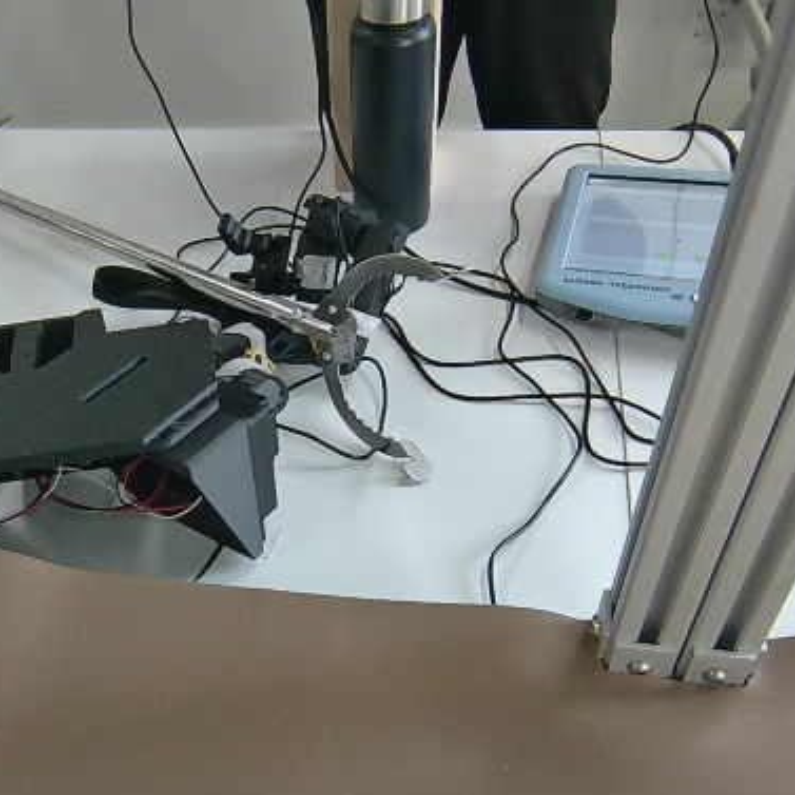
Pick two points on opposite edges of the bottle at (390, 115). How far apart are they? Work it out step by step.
Actual size ≈ 7.0 cm
Opposite edges: (353, 115), (435, 115)
Apparent size = 435 - 353 = 82 px
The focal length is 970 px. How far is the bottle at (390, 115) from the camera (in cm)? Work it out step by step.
Depth = focal length * actual size / apparent size = 970 * 7.0 / 82 = 82.8 cm
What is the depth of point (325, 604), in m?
0.50
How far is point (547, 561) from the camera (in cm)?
63.7
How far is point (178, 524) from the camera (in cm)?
68.6
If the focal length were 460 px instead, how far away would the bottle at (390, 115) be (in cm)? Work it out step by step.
Depth = focal length * actual size / apparent size = 460 * 7.0 / 82 = 39.3 cm
